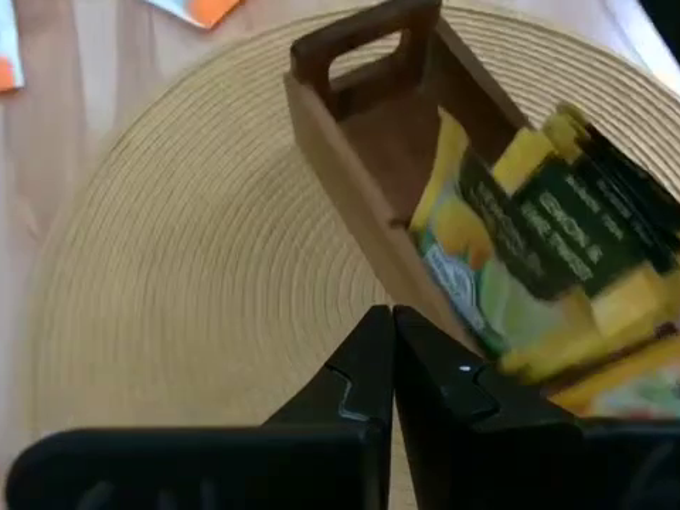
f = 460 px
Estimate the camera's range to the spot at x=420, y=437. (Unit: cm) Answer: approximately 7.9 centimetres
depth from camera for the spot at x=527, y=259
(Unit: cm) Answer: approximately 14.8 centimetres
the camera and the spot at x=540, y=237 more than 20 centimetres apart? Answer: no
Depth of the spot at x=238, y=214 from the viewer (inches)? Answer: approximately 9.1 inches
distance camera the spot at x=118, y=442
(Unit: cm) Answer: approximately 3.5 centimetres
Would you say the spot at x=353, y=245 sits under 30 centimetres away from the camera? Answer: yes
